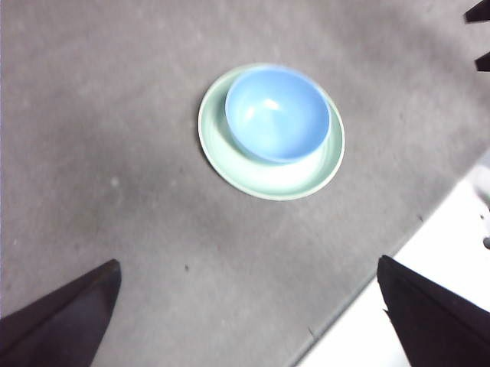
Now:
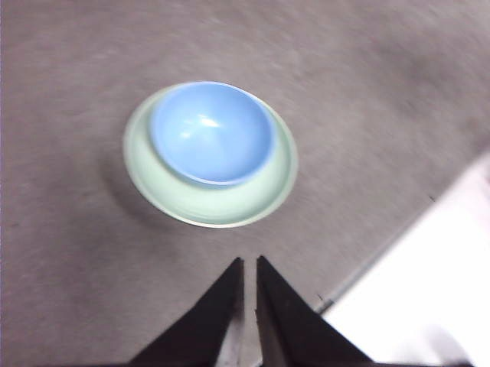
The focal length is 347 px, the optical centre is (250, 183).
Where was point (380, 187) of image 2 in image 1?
[369, 212]
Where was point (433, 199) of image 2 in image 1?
[422, 219]
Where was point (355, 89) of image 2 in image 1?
[344, 105]
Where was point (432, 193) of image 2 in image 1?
[421, 214]
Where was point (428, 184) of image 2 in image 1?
[417, 204]
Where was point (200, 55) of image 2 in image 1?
[184, 80]
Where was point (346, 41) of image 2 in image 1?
[334, 51]
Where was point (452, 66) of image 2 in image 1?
[444, 70]
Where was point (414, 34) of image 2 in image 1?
[406, 37]
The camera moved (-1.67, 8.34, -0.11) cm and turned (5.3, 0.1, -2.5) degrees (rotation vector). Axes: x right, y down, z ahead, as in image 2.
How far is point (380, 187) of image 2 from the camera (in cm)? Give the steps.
In image 1: (369, 212)
Lens distortion: small
Corrected for the turn = (369, 212) rotated by (-5.3, -0.1, 2.5) degrees = (368, 250)
Shift in y = 250 - 187 = 63 px
Pixels from centre = 250 - 183 = 67 px
Depth = (focal length × move down - pixels from centre × move ahead) / shift = (347 × 8.34 - 67 × (-0.11)) / 63 = (2893.98 - (-7.37)) / 63 = 2901.35 / 63 = 46.1 cm
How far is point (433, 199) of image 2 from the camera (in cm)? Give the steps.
In image 1: (422, 219)
Lens distortion: small
Corrected for the turn = (422, 219) rotated by (-5.3, -0.1, 2.5) degrees = (421, 259)
Shift in y = 259 - 199 = 60 px
Pixels from centre = 259 - 183 = 76 px
Depth = (focal length × move down - pixels from centre × move ahead) / shift = (347 × 8.34 - 76 × (-0.11)) / 60 = (2893.98 - (-8.36)) / 60 = 2902.34 / 60 = 48.4 cm
